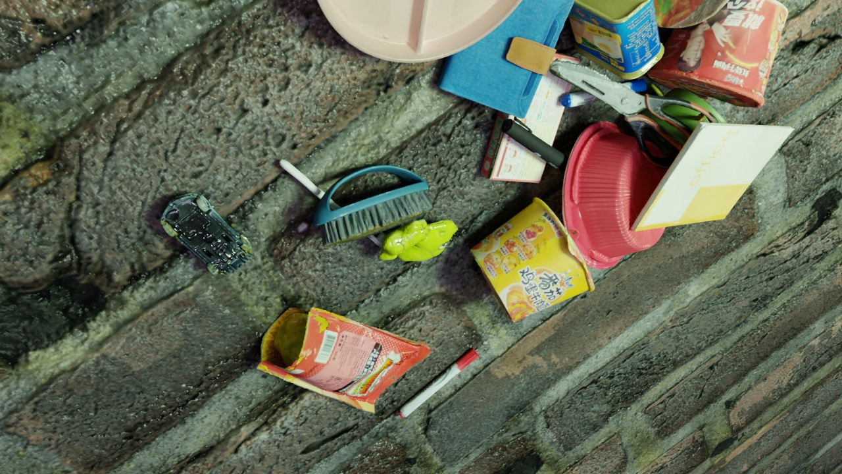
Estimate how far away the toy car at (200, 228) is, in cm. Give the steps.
Edge pixels: (171, 200), (239, 268)
Real size across the view ~ 9.8 cm
Size in pixels = sqrt((239 - 171)**2 + (268 - 200)**2) = 96 px
Focal length ~ 600 px
Distance from the camera = focal length * real size / size in pixels = 600 * 9.8 / 96 = 61.2 cm
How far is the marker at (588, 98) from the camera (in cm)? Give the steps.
Edge pixels: (560, 102), (647, 84)
Real size across the view ~ 10.8 cm
Size in pixels = sqrt((647 - 560)**2 + (102 - 84)**2) = 89 px
Distance from the camera = focal length * real size / size in pixels = 600 * 10.8 / 89 = 72.8 cm
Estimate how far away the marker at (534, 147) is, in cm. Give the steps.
Edge pixels: (504, 120), (565, 165)
Real size across the view ~ 9.0 cm
Size in pixels = sqrt((565 - 504)**2 + (165 - 120)**2) = 76 px
Distance from the camera = focal length * real size / size in pixels = 600 * 9.0 / 76 = 71.1 cm
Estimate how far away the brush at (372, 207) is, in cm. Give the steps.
Edge pixels: (313, 221), (427, 183)
Real size across the view ~ 13.2 cm
Size in pixels = sqrt((427 - 313)**2 + (221 - 183)**2) = 120 px
Distance from the camera = focal length * real size / size in pixels = 600 * 13.2 / 120 = 66.0 cm
